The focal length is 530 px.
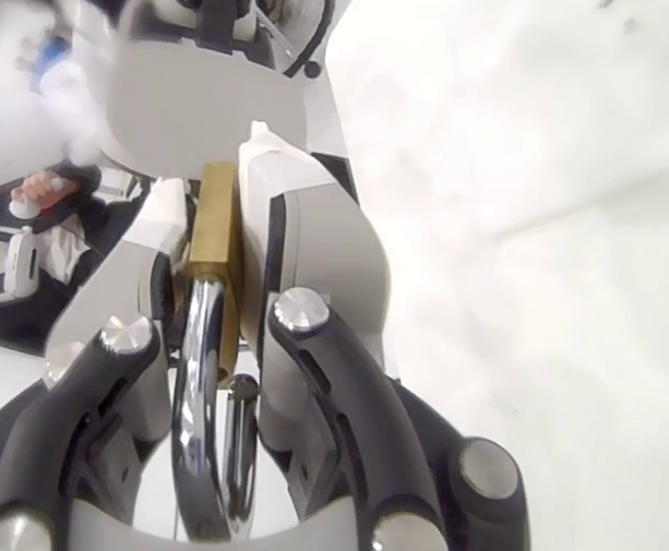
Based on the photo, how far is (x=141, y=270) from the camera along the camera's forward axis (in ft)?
0.308

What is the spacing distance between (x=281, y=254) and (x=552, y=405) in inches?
10.57

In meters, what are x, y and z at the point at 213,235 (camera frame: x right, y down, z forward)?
(-0.023, -0.007, 0.101)

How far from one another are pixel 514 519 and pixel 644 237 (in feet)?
0.817

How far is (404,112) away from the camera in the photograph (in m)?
0.452

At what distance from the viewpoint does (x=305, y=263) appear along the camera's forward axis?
0.303ft

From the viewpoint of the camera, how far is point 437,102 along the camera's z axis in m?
0.418

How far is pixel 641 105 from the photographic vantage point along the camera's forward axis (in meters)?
0.286

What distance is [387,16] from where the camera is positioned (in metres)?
0.485

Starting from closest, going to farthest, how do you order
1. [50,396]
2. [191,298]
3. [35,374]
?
1. [50,396]
2. [191,298]
3. [35,374]

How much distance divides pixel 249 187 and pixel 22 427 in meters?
0.061

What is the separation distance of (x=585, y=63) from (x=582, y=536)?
0.819ft

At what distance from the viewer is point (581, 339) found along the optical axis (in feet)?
1.010

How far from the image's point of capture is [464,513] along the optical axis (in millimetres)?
75

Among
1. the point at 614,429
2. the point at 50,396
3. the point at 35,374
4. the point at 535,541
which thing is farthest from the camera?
the point at 35,374

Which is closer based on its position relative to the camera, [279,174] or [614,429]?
[279,174]

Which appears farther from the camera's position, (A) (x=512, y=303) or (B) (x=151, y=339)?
(A) (x=512, y=303)

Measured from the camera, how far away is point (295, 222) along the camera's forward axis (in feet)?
0.308

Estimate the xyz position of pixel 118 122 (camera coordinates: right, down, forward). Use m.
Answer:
(-0.057, -0.040, 0.129)

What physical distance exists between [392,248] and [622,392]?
20.1 cm

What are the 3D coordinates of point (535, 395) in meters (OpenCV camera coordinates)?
(0.111, 0.066, 0.329)

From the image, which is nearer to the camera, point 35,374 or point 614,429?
point 614,429

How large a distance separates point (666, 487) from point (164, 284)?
0.862ft
